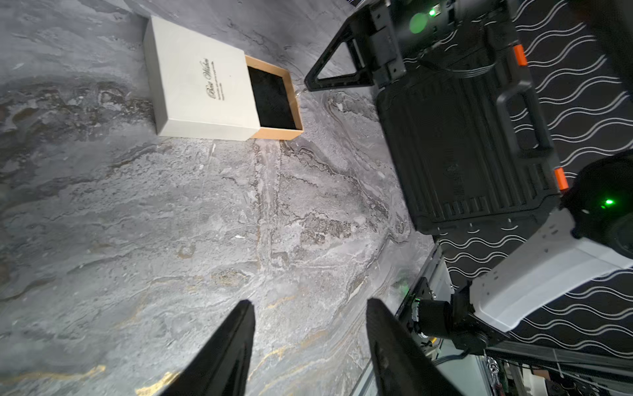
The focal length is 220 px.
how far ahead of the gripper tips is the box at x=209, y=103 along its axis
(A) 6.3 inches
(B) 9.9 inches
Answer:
A
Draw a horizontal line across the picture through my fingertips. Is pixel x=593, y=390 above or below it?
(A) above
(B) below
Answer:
B
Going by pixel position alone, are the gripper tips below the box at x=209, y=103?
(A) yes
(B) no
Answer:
A
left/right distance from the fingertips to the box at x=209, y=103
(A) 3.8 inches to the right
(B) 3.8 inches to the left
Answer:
B
